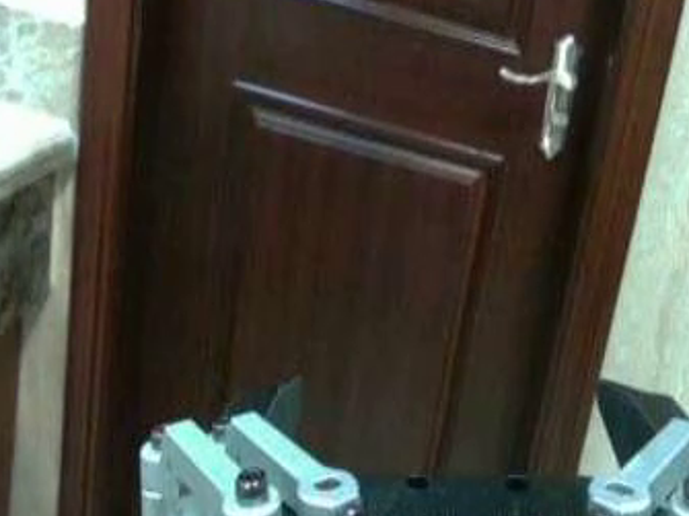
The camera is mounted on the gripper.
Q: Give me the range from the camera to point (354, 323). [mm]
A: around 1139 millimeters
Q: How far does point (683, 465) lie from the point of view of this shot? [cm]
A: around 13.8 centimeters
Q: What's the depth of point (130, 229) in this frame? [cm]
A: around 108.3 centimeters
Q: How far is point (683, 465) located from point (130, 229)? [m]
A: around 1.027 meters
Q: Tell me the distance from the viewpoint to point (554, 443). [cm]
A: around 100.4 centimeters
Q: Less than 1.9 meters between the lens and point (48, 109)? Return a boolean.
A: true
